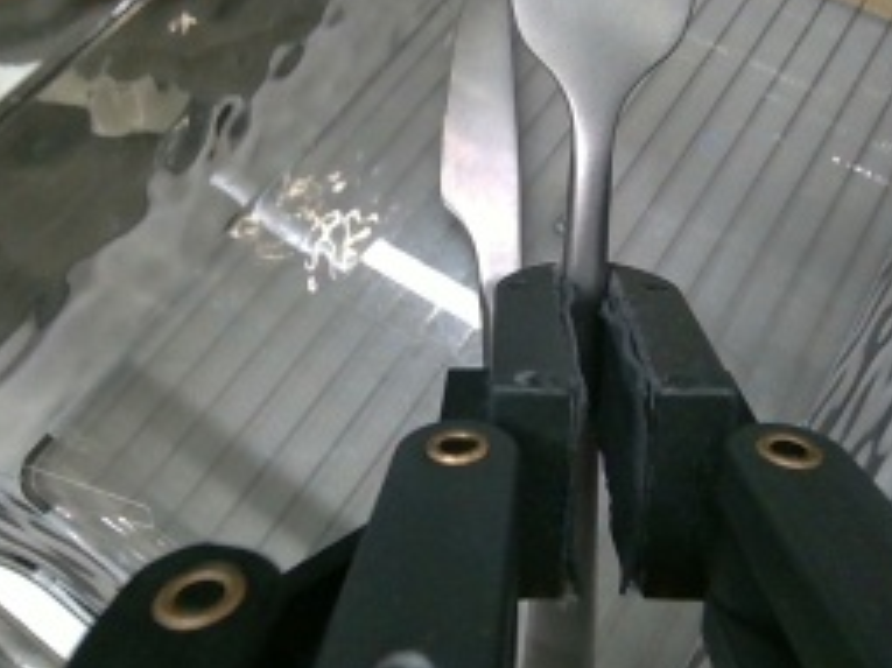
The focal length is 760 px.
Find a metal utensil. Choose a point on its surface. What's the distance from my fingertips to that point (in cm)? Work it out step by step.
Where the fingertips would meet: at (562, 313), depth ≈ 11.2 cm
Metal utensil: at (480, 124), depth ≈ 21.2 cm
Forward = object depth − fingertip depth = 21.2 − 11.2 = 10.0 cm
Right of the fingertips ≈ -1.5 cm
Down from the fingertips ≈ -4.7 cm
Straight-line distance = √(forward² + right² + down²) = √(10.0² + (-1.5)² + (-4.7)²) = 11.2 cm
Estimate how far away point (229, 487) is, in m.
0.174
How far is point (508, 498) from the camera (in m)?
0.062
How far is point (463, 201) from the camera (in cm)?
20.2
